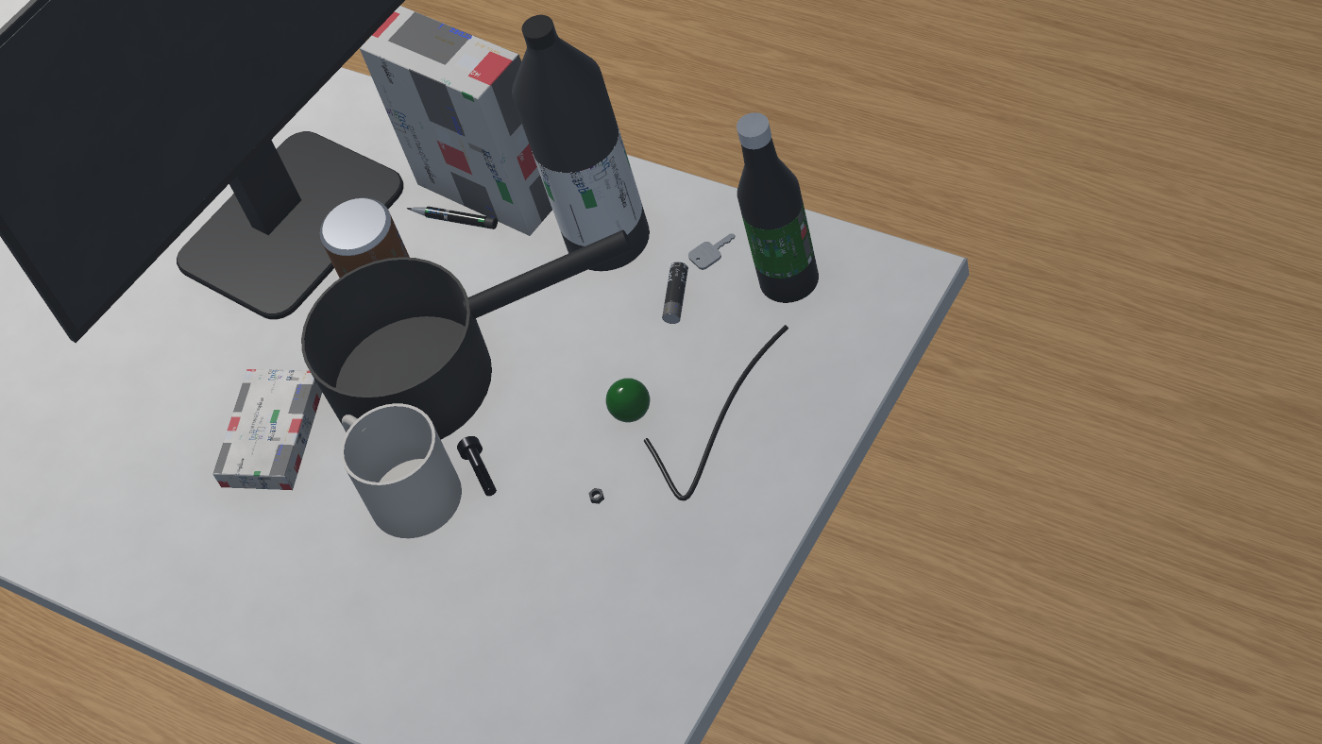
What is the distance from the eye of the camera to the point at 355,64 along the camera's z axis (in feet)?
11.297

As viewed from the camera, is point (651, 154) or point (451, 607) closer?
point (451, 607)

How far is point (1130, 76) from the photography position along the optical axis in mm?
3128

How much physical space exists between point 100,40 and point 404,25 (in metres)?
0.316

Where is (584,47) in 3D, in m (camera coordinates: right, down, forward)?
(-0.115, -0.491, 3.369)

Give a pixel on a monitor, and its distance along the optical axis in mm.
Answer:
(169, 140), 2188 mm

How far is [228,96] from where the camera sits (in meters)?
2.231

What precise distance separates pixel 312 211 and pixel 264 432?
29.7 cm

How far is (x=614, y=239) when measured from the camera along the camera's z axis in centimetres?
213.5

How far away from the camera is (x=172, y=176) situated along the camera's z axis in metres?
2.212

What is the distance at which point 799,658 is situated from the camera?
2.690 meters

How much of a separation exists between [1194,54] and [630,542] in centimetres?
144.1

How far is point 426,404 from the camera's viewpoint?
7.025 feet

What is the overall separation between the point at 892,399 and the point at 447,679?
0.500 m

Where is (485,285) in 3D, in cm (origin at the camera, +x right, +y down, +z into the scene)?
(-18.1, -8.9, 229.6)

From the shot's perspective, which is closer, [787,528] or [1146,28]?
[787,528]

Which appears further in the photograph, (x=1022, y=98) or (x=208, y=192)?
(x=1022, y=98)

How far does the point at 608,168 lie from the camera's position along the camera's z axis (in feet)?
7.113
